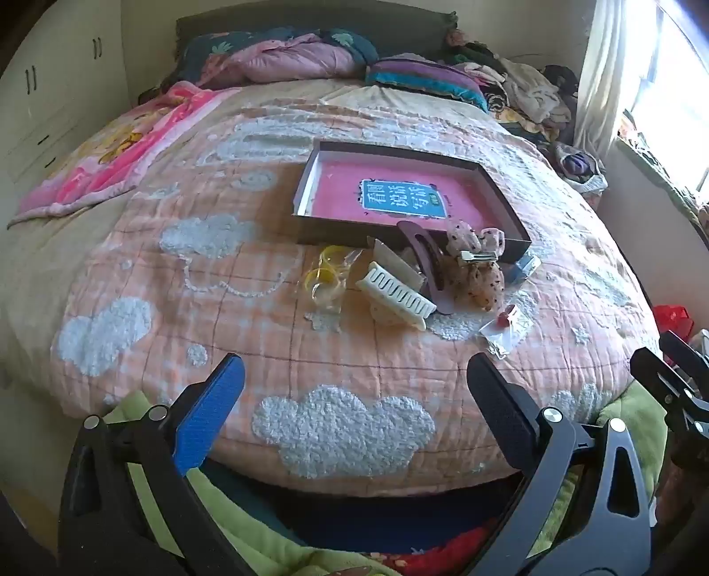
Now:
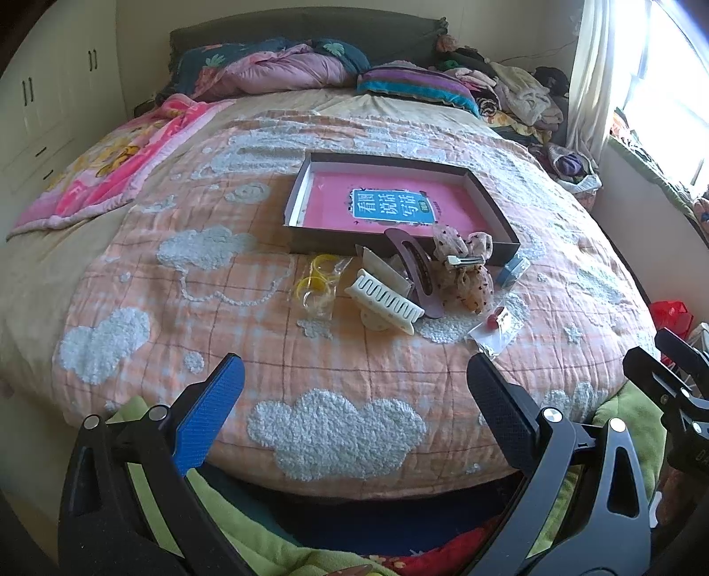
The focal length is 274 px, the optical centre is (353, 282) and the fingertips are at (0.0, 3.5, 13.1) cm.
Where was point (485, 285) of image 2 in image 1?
[497, 282]
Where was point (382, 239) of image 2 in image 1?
[394, 232]
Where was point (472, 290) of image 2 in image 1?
[483, 287]
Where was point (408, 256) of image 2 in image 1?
[421, 250]
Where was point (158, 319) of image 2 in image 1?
[160, 310]
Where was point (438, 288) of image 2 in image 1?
[450, 284]
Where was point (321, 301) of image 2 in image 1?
[331, 294]
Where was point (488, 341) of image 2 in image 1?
[499, 340]
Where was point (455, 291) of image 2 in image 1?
[466, 287]
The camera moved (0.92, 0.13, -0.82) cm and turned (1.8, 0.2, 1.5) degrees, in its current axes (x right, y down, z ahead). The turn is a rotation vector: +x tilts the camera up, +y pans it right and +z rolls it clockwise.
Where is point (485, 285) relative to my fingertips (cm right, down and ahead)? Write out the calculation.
In image 1: (497, 282)
Lens distortion: too large to triangulate
Depth ~ 26.8 cm
Right of the camera ~ 14.0 cm
Down from the camera ~ 0.3 cm
Offset = (right, down, depth) - fingertips = (14.0, 0.3, 26.8) - (0.0, 3.5, 13.1) = (14.0, -3.2, 13.7) cm
Between the fingers? no
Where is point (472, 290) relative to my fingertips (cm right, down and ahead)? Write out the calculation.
In image 1: (483, 287)
Lens distortion: too large to triangulate
Depth ~ 27.1 cm
Right of the camera ~ 12.6 cm
Down from the camera ~ 0.8 cm
Offset = (right, down, depth) - fingertips = (12.6, 0.8, 27.1) - (0.0, 3.5, 13.1) = (12.6, -2.7, 14.0) cm
Between the fingers? no
